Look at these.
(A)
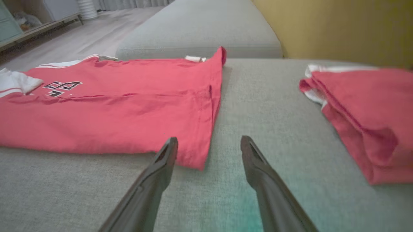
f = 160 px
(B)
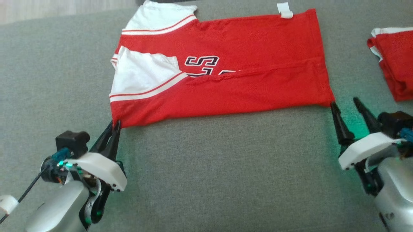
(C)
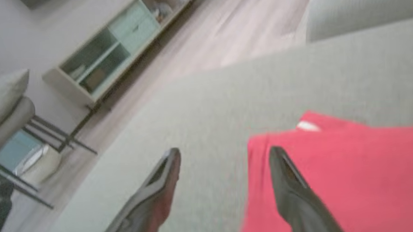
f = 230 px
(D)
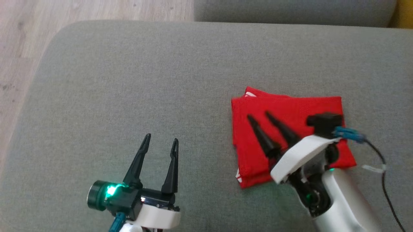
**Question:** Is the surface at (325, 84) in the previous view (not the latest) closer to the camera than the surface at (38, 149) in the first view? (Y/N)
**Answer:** N.

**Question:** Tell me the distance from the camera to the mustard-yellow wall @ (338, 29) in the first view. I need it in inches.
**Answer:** Roughly 13.9 inches.

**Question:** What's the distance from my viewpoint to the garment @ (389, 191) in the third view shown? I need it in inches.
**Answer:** Roughly 4.1 inches.

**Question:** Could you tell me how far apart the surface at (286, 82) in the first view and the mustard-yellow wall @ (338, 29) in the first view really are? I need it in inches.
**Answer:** Roughly 11.2 inches.

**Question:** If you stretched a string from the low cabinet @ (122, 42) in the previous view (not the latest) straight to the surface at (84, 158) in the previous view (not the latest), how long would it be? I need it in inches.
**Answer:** Roughly 40.3 inches.

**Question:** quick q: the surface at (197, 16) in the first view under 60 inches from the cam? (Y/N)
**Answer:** Y.

